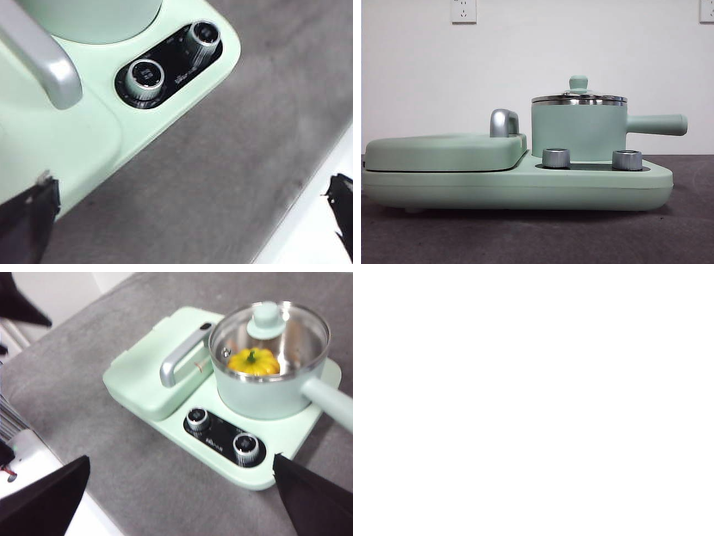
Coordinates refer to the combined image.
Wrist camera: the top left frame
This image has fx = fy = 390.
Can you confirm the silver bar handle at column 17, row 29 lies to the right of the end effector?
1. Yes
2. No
2.

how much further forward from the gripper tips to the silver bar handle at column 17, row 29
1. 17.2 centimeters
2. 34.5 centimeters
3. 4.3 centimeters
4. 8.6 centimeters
1.

